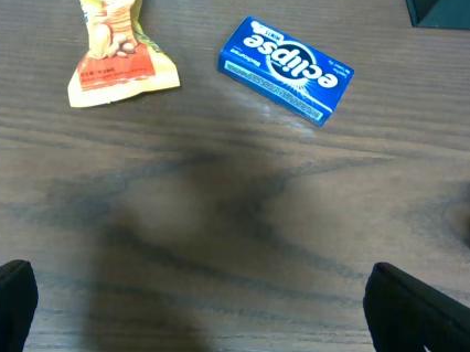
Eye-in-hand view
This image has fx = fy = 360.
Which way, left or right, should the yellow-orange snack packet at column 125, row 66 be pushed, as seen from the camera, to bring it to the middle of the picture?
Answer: right
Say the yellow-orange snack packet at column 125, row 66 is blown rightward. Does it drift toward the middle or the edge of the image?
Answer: the middle
